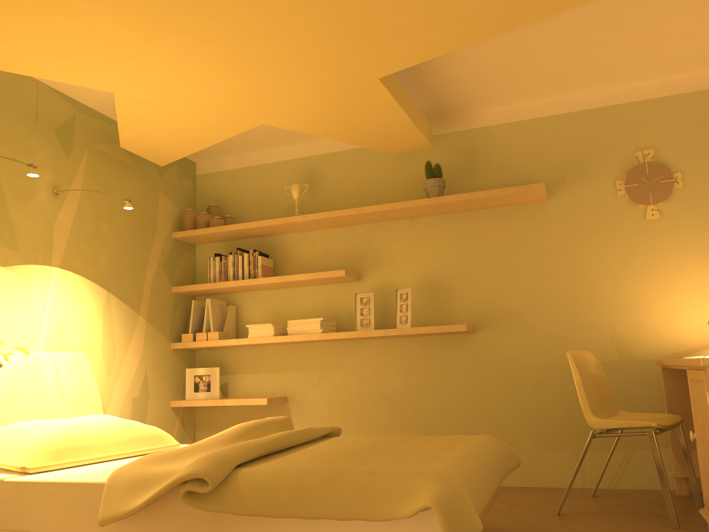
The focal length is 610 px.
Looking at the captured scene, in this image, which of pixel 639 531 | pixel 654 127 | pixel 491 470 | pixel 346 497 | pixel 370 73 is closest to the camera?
pixel 346 497

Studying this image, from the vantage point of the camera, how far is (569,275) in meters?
3.78

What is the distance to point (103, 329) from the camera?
373 cm

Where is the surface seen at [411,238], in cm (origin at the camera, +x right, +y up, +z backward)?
(39, 19, -416)

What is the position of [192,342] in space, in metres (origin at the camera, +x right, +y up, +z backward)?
(-1.13, -0.53, -4.28)

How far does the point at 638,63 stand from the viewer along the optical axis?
3.53m

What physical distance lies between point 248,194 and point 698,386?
10.8ft

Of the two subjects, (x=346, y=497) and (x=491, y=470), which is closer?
(x=346, y=497)

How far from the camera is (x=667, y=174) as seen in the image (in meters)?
3.66

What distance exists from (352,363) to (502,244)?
1272mm

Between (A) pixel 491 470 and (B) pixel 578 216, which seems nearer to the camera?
(A) pixel 491 470

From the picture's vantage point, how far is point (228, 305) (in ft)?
15.0

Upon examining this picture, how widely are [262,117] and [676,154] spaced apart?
246cm

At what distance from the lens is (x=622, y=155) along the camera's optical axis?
3.78m

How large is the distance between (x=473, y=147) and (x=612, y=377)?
169cm

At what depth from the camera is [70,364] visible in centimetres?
334

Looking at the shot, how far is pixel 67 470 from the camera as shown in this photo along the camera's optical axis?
2.42 m

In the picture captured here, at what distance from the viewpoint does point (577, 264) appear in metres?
3.77

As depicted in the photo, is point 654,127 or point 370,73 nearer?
point 370,73

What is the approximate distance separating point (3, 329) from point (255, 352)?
68.6 inches

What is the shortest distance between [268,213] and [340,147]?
0.72 meters

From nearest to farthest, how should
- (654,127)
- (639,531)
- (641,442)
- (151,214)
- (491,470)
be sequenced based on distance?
(491,470)
(639,531)
(641,442)
(654,127)
(151,214)

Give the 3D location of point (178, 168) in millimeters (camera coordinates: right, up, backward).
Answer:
(-1322, 733, -4626)
